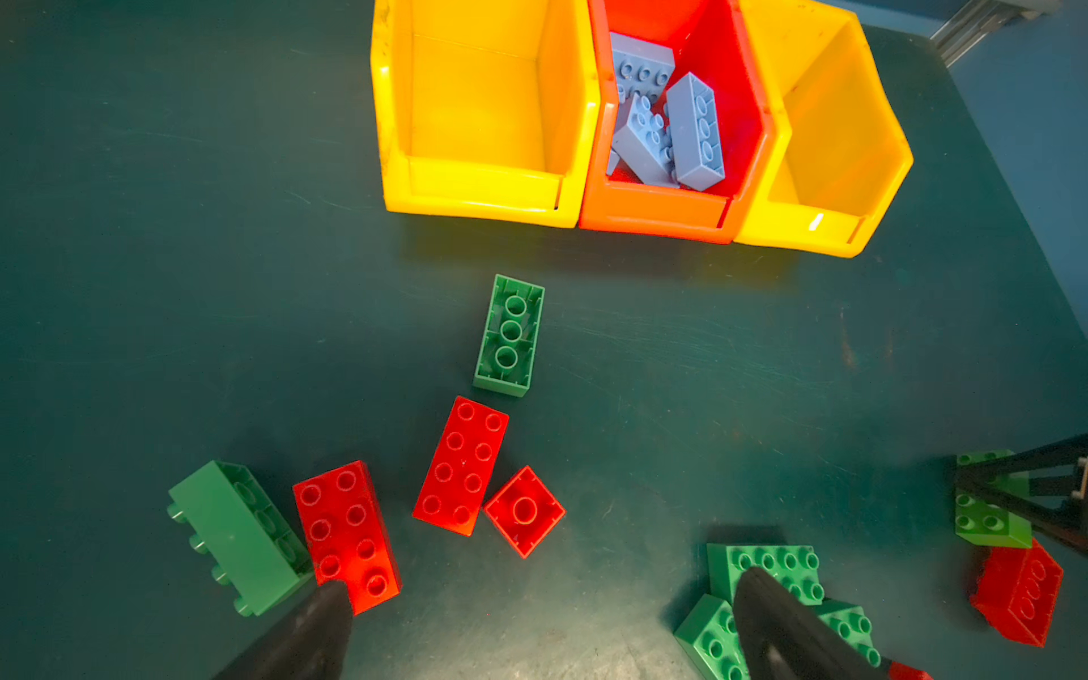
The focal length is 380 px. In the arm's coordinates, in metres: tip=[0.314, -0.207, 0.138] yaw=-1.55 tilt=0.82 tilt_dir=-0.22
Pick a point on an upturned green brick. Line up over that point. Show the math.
Upturned green brick: pixel (509, 335)
Going straight down, the gripper lands at: (476, 539)
Offset right in the picture ≈ 0.013 m
Offset up in the picture ≈ 0.110 m
Picture right, in the arm's axes = (cos(yaw), sin(yaw)) = (cos(-1.55), sin(-1.55)) = (0.021, -1.000)
Picture up, in the arm's axes = (-sin(yaw), cos(yaw)) = (1.000, 0.021)
Move = offset right × picture right + offset up × picture up = 0.013 × (0.021, -1.000) + 0.110 × (1.000, 0.021) = (0.110, -0.011) m
New position = tip + move = (0.314, -0.207) + (0.110, -0.011) = (0.424, -0.218) m
Length of the move = √(0.110² + (-0.011)²) = 0.111 m
Lined up to begin with (within 0.02 m)? 0.111 ≥ 0.02, so no
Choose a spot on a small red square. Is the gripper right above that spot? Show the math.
Small red square: pixel (523, 511)
Going straight down, the gripper lands at: (476, 539)
Offset right in the picture ≈ 0.022 m
Offset up in the picture ≈ 0.015 m
Picture right, in the arm's axes = (cos(yaw), sin(yaw)) = (cos(-1.55), sin(-1.55)) = (0.021, -1.000)
Picture up, in the arm's axes = (-sin(yaw), cos(yaw)) = (1.000, 0.021)
Move = offset right × picture right + offset up × picture up = 0.022 × (0.021, -1.000) + 0.015 × (1.000, 0.021) = (0.015, -0.022) m
New position = tip + move = (0.314, -0.207) + (0.015, -0.022) = (0.329, -0.229) m
Length of the move = √(0.015² + (-0.022)²) = 0.027 m
Lined up (within 0.02 m)? 0.027 ≥ 0.02, so no
